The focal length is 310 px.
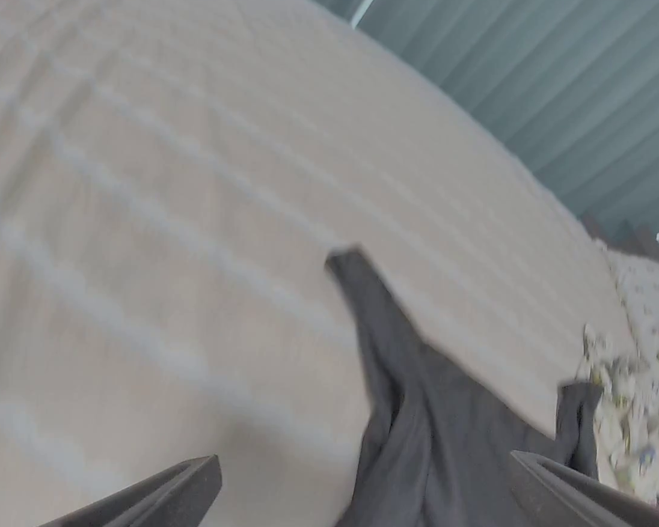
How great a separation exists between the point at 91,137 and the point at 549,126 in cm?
155.0

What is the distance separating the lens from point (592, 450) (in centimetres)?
27.0

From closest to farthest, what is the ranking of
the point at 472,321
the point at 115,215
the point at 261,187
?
the point at 115,215 < the point at 261,187 < the point at 472,321

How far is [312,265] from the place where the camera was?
0.810ft

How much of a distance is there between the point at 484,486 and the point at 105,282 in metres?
0.304

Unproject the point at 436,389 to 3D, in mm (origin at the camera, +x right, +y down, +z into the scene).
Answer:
(84, 98, 222)

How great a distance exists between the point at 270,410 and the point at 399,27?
1.482 metres

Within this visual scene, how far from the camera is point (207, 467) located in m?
0.082

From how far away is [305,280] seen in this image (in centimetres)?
23.5

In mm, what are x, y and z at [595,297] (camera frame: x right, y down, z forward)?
(701, 68, 651)

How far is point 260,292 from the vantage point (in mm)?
210

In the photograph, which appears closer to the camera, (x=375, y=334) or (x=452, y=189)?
(x=375, y=334)

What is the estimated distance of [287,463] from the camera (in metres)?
0.152

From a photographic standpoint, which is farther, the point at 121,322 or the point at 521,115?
the point at 521,115

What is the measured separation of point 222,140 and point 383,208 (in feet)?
0.589

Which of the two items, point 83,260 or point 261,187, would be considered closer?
point 83,260

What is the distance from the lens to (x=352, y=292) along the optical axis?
23.9 centimetres

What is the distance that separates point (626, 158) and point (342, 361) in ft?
5.505

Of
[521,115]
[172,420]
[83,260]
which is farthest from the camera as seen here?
[521,115]

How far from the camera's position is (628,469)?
0.916 ft

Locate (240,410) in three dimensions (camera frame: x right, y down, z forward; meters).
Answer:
(-0.051, 0.081, 0.160)

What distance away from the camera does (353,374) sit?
20.6 cm

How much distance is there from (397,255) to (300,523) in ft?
0.798
